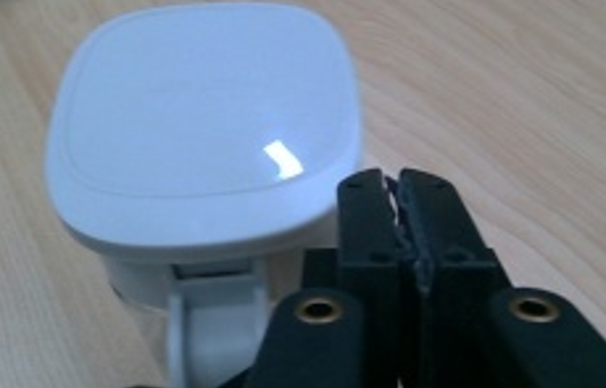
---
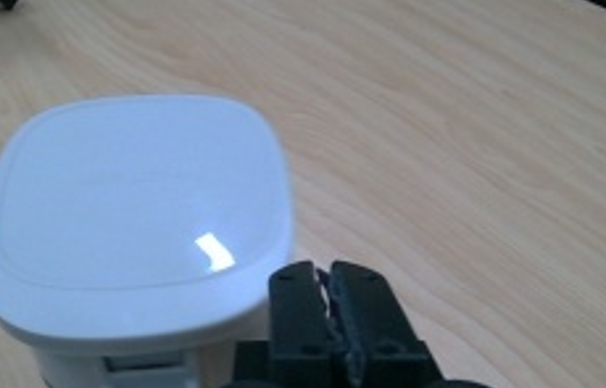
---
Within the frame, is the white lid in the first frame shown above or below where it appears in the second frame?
above
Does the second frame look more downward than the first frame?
no
